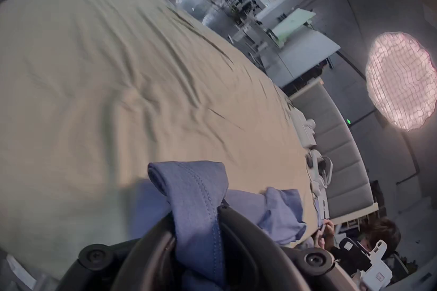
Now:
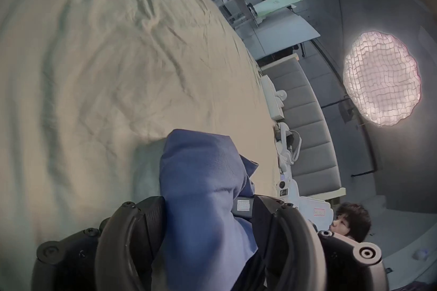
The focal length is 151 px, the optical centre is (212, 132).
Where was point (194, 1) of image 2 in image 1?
[222, 62]
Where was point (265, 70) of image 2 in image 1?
[293, 99]
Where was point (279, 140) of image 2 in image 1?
[311, 167]
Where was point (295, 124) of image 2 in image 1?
[326, 148]
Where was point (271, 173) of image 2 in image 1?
[303, 200]
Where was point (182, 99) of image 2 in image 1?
[228, 164]
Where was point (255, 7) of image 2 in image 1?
[274, 32]
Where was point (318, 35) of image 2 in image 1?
[338, 47]
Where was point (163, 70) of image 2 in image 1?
[215, 149]
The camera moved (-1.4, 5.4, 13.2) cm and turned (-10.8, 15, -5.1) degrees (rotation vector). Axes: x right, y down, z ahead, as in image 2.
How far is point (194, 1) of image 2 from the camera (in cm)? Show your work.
Same point in image 1: (222, 62)
Lens distortion: too large to triangulate
Estimated depth: about 40.3 cm
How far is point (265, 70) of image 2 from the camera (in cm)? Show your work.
Same point in image 1: (293, 99)
Lens distortion: too large to triangulate
Estimated depth: about 126.5 cm
